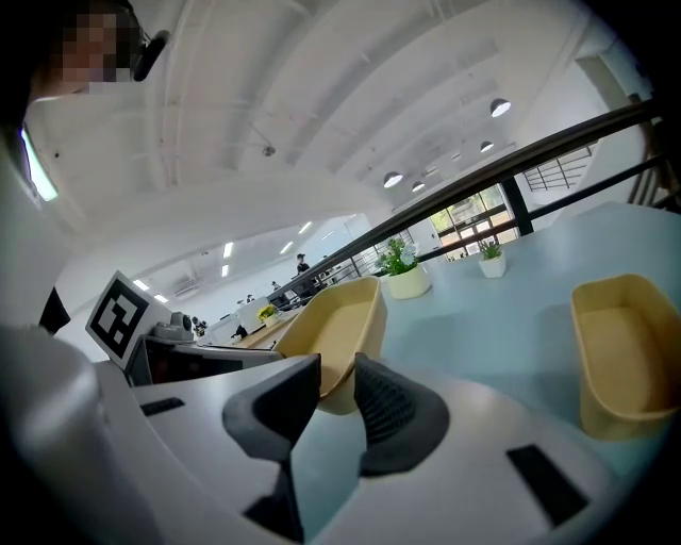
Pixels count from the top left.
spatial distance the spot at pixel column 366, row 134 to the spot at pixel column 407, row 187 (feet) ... 9.4
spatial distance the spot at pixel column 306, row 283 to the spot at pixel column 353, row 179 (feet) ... 15.4
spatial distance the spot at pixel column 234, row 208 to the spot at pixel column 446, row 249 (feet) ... 9.9
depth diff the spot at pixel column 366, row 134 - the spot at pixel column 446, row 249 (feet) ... 8.4
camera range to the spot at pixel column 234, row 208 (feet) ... 7.7
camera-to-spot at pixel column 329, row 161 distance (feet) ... 12.4
